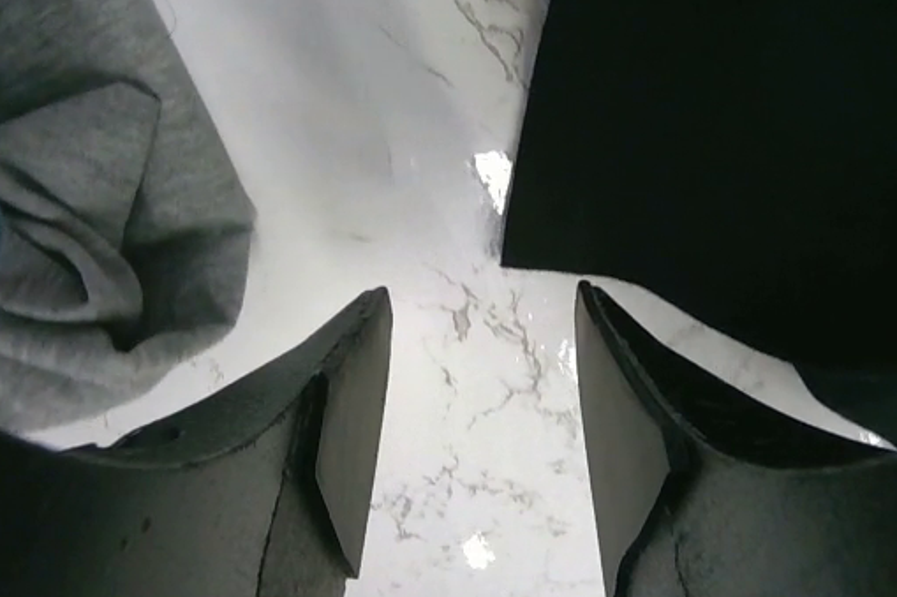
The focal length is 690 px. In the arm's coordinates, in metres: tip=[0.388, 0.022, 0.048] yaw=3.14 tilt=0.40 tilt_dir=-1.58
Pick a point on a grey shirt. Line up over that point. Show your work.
Grey shirt: at (73, 198)
Spot straight below the gripper: (481, 221)
Error right in the image ≈ -0.090 m
Error up in the image ≈ 0.020 m
Image right, in the arm's axes = (cos(yaw), sin(yaw)) = (cos(3.14), sin(3.14)) = (-1.000, 0.002)
Image up, in the arm's axes = (-sin(yaw), cos(yaw)) = (-0.002, -1.000)
Move = error right * image right + error up * image up = -0.090 * (-1.000, 0.002) + 0.020 * (-0.002, -1.000) = (0.090, -0.020) m
New position = tip + move = (0.388, 0.022) + (0.090, -0.020) = (0.478, 0.002) m
Length of the move = sqrt(0.090^2 + (-0.020)^2) = 0.092 m
Already lined up (within 0.02 m)? 0.092 >= 0.02, so no
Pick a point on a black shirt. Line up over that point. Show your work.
Black shirt: at (795, 57)
Spot straight below the gripper: (481, 221)
Error right in the image ≈ 0.075 m
Error up in the image ≈ 0.044 m
Image right, in the arm's axes = (cos(yaw), sin(yaw)) = (cos(3.14), sin(3.14)) = (-1.000, 0.002)
Image up, in the arm's axes = (-sin(yaw), cos(yaw)) = (-0.002, -1.000)
Move = error right * image right + error up * image up = 0.075 * (-1.000, 0.002) + 0.044 * (-0.002, -1.000) = (-0.075, -0.044) m
New position = tip + move = (0.388, 0.022) + (-0.075, -0.044) = (0.313, -0.022) m
Length of the move = sqrt((-0.075)^2 + (-0.044)^2) = 0.087 m
Already lined up (within 0.02 m)? 0.087 >= 0.02, so no
